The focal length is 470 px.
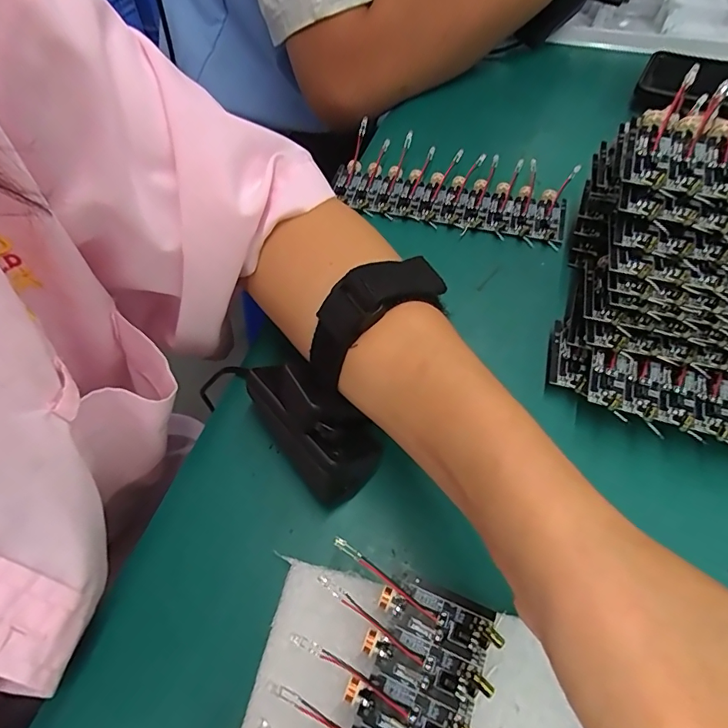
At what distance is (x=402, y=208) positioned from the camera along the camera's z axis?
0.33 m

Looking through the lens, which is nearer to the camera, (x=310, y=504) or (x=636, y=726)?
(x=636, y=726)

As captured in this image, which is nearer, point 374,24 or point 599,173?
point 599,173

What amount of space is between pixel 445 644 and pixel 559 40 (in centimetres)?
56.7

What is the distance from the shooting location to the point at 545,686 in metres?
0.17

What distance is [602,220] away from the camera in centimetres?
28.8

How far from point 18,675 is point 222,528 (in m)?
0.08

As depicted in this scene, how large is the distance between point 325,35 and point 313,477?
0.36 meters

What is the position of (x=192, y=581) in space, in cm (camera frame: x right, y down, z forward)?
(-7.1, 9.0, 19.7)

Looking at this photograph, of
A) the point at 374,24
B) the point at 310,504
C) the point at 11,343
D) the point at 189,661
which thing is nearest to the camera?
the point at 11,343

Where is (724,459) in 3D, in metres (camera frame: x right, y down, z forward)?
(0.162, 0.043, 0.213)

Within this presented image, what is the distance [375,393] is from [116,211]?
0.393ft

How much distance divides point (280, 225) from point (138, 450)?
12.5 centimetres

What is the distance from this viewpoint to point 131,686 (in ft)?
0.58

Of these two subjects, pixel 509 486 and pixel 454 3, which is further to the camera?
pixel 454 3

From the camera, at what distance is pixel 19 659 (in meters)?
0.15

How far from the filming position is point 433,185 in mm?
342

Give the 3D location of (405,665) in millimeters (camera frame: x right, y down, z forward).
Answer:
(15, 108, 170)

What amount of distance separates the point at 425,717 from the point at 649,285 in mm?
201

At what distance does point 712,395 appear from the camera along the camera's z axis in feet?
0.74

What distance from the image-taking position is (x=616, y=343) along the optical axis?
0.23 metres

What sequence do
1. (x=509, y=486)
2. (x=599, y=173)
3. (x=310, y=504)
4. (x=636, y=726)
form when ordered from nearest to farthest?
(x=636, y=726), (x=509, y=486), (x=310, y=504), (x=599, y=173)

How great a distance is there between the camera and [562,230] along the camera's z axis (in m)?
0.32
